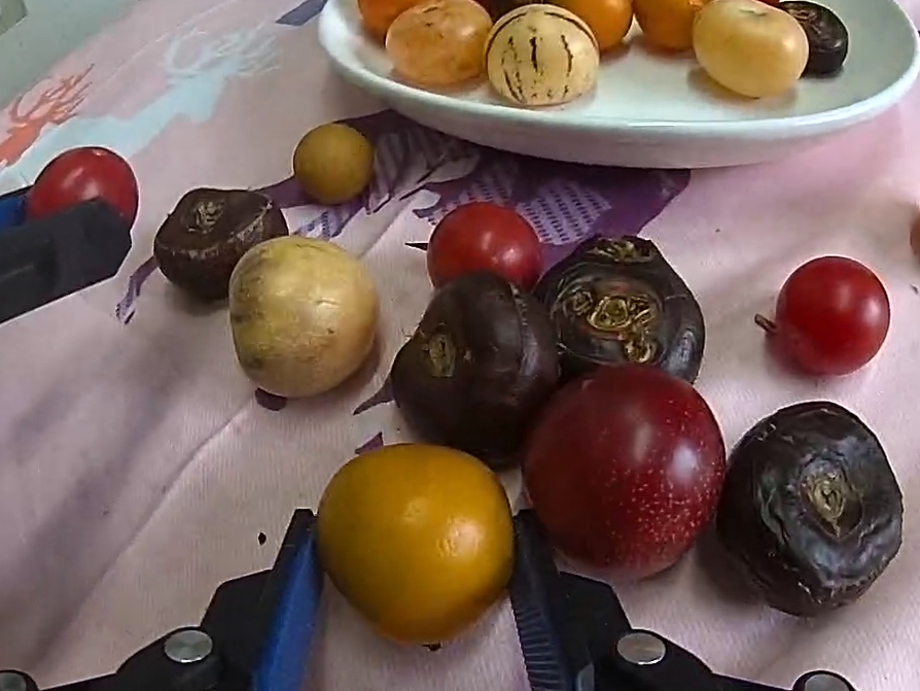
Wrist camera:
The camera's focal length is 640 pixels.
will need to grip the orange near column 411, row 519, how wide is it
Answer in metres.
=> 0.035
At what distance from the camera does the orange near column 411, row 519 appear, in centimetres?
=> 10.2
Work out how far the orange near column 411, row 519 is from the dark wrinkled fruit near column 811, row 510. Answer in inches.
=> 2.8
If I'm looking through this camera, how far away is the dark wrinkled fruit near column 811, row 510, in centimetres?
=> 9.6
